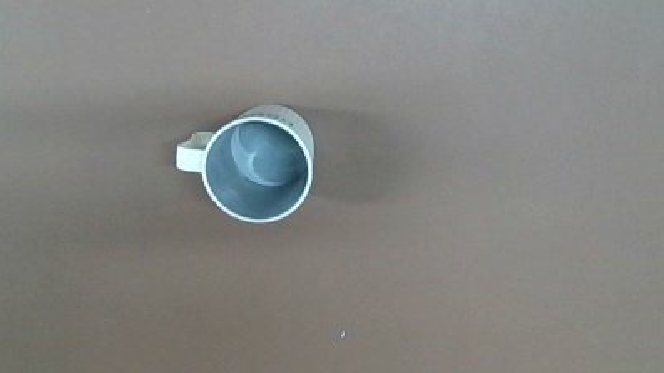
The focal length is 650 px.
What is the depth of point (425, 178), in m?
0.584
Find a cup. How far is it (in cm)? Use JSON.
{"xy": [256, 164], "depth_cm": 57.1}
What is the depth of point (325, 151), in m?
0.583
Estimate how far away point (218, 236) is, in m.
0.607
